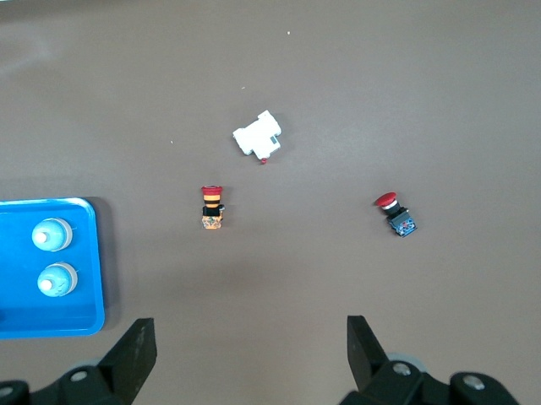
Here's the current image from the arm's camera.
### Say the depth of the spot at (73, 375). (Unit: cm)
10.2 centimetres

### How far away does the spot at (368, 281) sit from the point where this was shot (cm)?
61.9 centimetres

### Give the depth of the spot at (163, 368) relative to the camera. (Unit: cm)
64.7 centimetres

